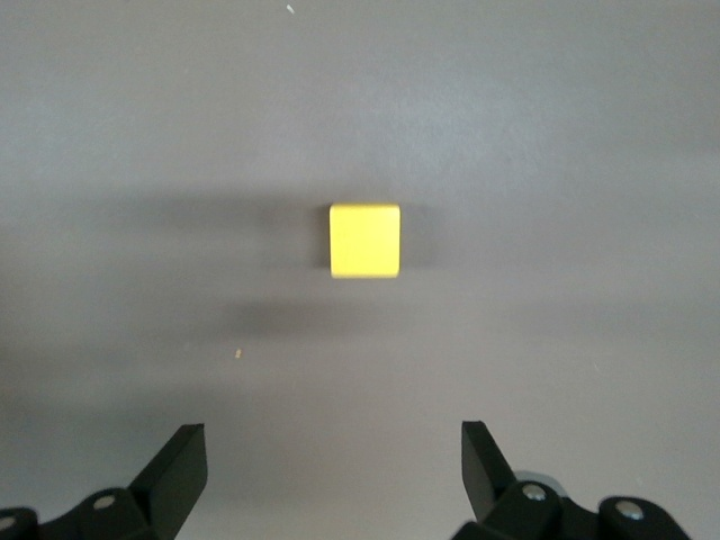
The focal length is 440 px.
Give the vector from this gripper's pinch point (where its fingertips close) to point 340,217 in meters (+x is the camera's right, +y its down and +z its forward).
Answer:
(-0.005, -0.097, 0.137)

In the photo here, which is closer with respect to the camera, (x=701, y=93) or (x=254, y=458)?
(x=701, y=93)

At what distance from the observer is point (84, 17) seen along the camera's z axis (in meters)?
0.313

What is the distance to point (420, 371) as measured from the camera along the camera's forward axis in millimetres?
377

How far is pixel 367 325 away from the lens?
1.206 feet

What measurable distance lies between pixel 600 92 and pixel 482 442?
1.002ft

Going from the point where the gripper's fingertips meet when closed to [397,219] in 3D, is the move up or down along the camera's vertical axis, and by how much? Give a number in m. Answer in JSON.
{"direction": "up", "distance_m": 0.096}

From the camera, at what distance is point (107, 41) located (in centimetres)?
31.7

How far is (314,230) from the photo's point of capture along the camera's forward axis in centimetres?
34.9

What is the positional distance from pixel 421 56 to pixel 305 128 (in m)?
0.101

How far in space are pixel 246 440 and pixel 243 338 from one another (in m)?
0.099

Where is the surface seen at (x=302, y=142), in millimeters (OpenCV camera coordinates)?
(-47, -99, 334)

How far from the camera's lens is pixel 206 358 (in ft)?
1.228

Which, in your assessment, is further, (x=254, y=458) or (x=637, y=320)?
(x=254, y=458)

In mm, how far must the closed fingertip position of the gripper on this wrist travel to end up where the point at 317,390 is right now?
224

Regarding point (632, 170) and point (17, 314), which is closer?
point (632, 170)

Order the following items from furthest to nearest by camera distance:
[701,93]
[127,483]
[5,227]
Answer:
[127,483], [5,227], [701,93]

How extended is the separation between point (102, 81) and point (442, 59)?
0.254 metres

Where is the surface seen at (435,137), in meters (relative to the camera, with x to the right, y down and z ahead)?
(0.056, -0.103, 0.333)

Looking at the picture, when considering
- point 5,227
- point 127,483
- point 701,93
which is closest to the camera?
point 701,93

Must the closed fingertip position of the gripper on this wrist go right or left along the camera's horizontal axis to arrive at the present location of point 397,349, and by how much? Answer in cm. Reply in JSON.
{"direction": "right", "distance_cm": 4.1}

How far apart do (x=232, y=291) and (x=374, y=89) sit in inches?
7.71

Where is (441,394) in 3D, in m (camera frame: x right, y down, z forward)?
(0.069, 0.108, 0.382)

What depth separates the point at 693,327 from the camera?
0.368 m

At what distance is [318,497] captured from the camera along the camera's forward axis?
0.407m

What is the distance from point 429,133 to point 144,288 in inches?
10.34

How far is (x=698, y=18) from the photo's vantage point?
0.314m
